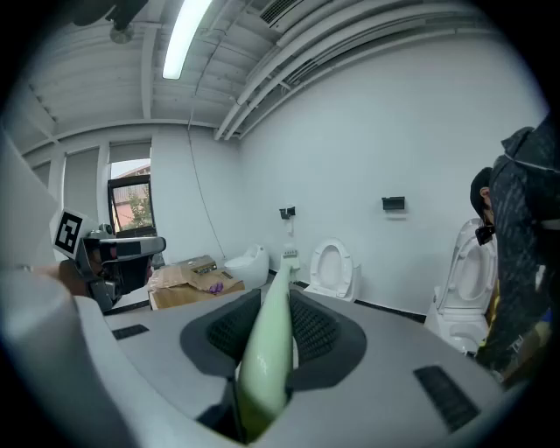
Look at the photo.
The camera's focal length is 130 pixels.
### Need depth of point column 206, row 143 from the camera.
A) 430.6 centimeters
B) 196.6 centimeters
B

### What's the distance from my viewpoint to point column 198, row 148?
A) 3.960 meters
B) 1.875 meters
B

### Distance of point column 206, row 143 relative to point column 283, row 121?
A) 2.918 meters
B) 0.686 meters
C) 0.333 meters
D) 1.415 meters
D

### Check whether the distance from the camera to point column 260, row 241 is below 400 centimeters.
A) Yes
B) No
A

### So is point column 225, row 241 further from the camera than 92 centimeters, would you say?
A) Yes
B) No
A

